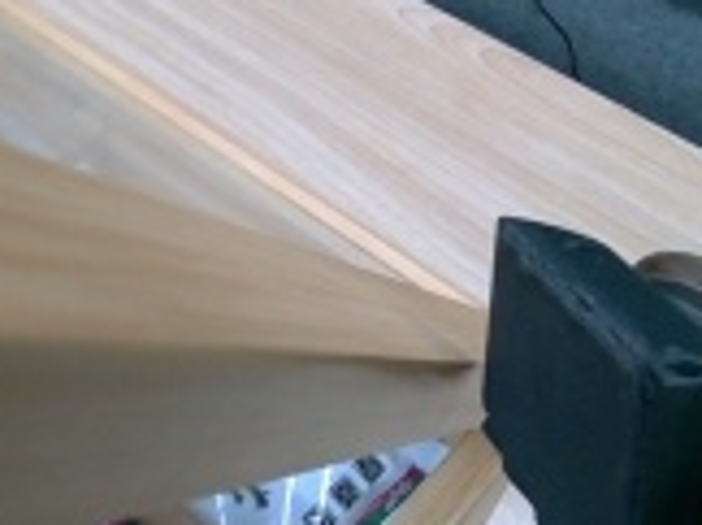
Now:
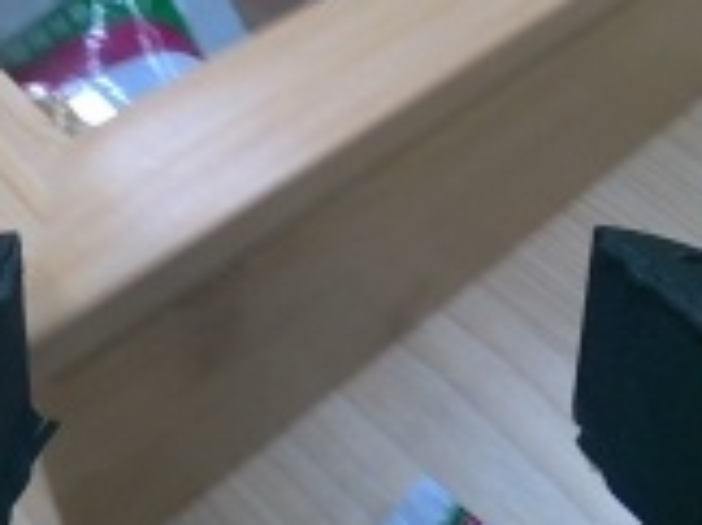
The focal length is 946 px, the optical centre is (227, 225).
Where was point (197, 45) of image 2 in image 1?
out of view
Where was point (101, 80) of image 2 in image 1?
out of view
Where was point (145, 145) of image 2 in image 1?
out of view
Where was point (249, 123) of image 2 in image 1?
out of view
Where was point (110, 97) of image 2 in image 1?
out of view
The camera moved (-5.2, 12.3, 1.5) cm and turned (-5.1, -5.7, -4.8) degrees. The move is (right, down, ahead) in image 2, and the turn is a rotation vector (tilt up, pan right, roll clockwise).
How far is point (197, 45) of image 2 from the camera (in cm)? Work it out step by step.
Same point in image 1: out of view, so can't triangulate
Depth ~ 17.8 cm
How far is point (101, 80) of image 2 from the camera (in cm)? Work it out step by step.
Same point in image 1: out of view, so can't triangulate
Depth ~ 17.3 cm
